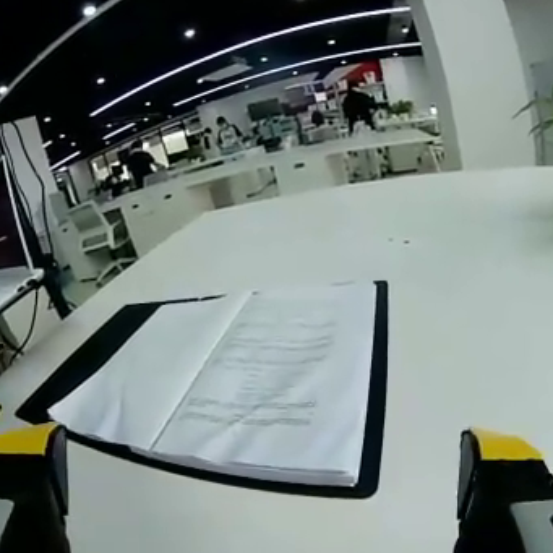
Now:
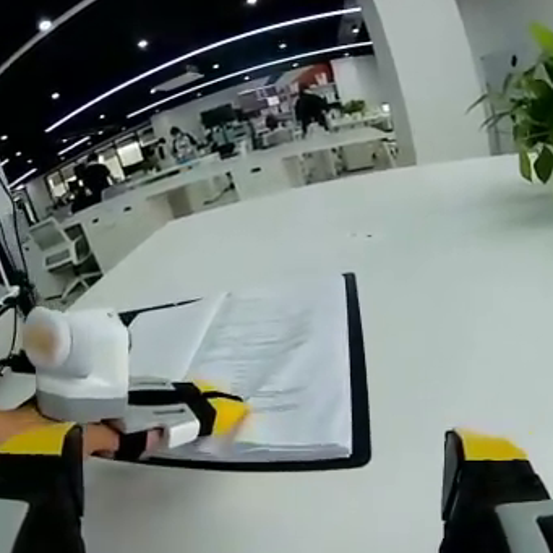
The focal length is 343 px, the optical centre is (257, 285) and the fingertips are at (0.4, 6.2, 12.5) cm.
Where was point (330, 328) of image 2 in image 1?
[354, 340]
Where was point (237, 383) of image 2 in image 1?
[249, 389]
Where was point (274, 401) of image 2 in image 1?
[286, 414]
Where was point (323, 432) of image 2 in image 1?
[331, 455]
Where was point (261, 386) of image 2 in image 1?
[274, 396]
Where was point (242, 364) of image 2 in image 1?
[257, 368]
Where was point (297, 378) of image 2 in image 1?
[313, 391]
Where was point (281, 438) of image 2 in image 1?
[287, 457]
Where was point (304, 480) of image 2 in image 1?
[309, 505]
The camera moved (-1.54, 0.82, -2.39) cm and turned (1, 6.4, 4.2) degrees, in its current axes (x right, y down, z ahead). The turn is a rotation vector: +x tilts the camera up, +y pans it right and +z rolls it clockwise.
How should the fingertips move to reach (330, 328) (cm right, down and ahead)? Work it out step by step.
Match in image 1: (354, 340)
Lens distortion: too large to triangulate
Depth ≈ 38.3 cm
Right of the camera = (x − centre x) × depth ÷ focal length = (330 − 257) × 38.3 ÷ 343 = 8.2 cm
Down from the camera = (y − centre y) × depth ÷ focal length = (328 − 285) × 38.3 ÷ 343 = 4.8 cm
Offset = (right, down, depth) − fingertips = (8.2, 4.8, 38.3) − (0.4, 6.2, 12.5) = (7.8, -1.4, 25.8) cm
If I closed now, would that point be between the fingertips? no
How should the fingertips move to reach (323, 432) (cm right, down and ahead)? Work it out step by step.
Match in image 1: (331, 455)
Lens distortion: too large to triangulate
Depth ≈ 25.5 cm
Right of the camera ≈ 5.3 cm
Down from the camera ≈ 11.8 cm
Offset = (right, down, depth) − fingertips = (5.3, 11.8, 25.5) − (0.4, 6.2, 12.5) = (4.9, 5.6, 13.0) cm
If I closed now, would that point be between the fingertips? no
